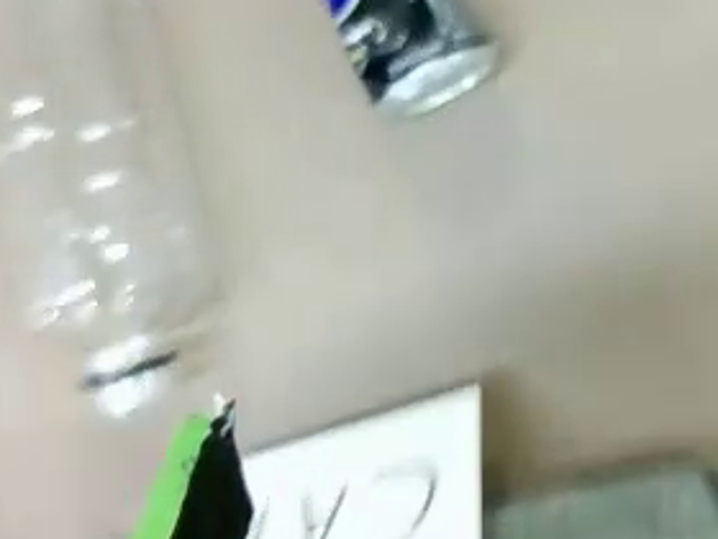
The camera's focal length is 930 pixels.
Q: Quick one: depth of the plastic bottle at column 73, row 134?
(1) 16.1 in
(2) 7.9 in
A: 1
Q: Taking 10 in as the threshold, is the point at column 29, row 219 beyond it from the camera?
(1) Yes
(2) No
A: 1
Q: How far from the camera would you say the point at column 193, row 121 is?
(1) 15.5 in
(2) 9.6 in
A: 1
Q: I'd like to know the distance between the point at column 257, row 50 and the plastic bottle at column 73, row 134.
(1) 7.9 in
(2) 3.8 in
(3) 1.8 in
A: 2
